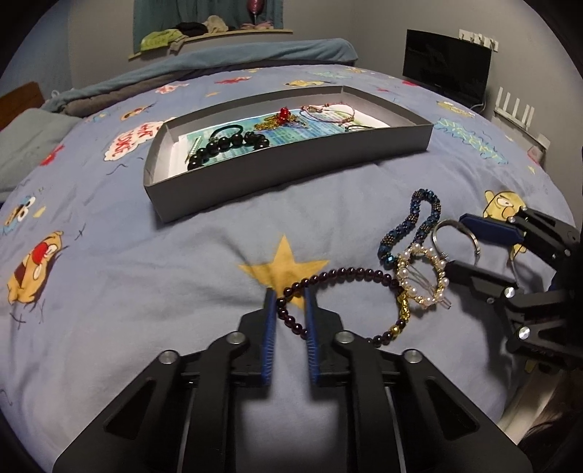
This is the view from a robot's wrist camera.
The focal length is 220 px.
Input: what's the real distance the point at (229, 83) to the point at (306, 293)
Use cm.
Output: ~72.2cm
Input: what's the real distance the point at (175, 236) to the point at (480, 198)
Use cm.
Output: ~27.7cm
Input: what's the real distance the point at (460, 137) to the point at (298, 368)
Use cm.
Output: ~42.8cm
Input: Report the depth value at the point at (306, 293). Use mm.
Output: ~113mm
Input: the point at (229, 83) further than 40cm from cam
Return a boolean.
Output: True
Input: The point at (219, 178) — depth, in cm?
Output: ~14.8cm
